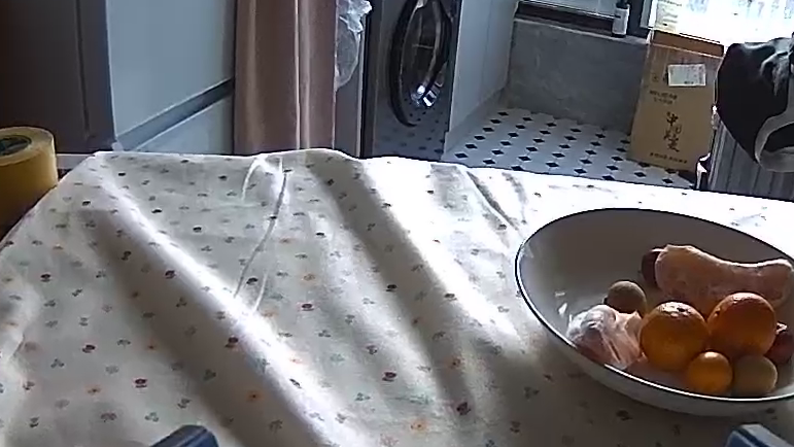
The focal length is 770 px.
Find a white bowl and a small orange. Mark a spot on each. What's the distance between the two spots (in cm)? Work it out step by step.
White bowl: at (572, 256), depth ≈ 48.7 cm
Small orange: at (675, 332), depth ≈ 40.8 cm
Gap across the image ≈ 6.2 cm
Depth gap = 48.7 - 40.8 = 7.9 cm
Total distance = √(gap across the image² + depth gap²) = √(6.2² + 7.9²) = 10.0 cm
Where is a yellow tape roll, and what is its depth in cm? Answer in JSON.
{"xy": [5, 169], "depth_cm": 47.6}
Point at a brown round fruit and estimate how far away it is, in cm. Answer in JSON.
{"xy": [709, 373], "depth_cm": 39.2}
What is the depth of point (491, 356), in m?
0.411
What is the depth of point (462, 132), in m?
2.612
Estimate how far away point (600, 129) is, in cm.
289.0
